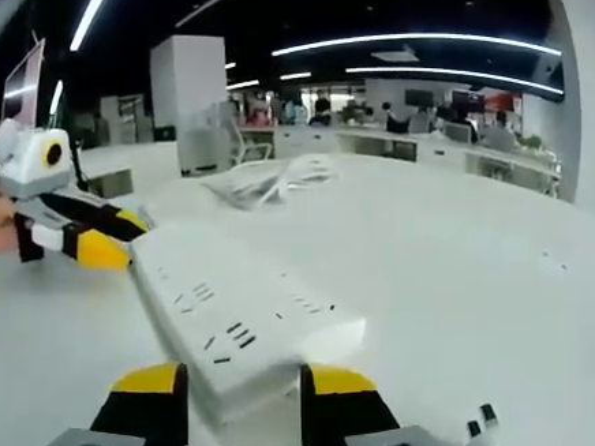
The surface at 25,322 lies at a distance from the surface at 219,434 of about 7.4 inches.
The surface at 461,79 lies at a distance from the surface at 143,205 of about 204.6 inches.
The surface at 337,205 lies at a distance from the surface at 97,317 of about 13.7 inches.
The camera is separated from the surface at 143,205 by 17.2 inches.
Along the camera's viewing axis, the surface at 219,434 is 4.0 inches out.
Along the camera's viewing axis, the surface at 281,134 is 121.5 inches out.
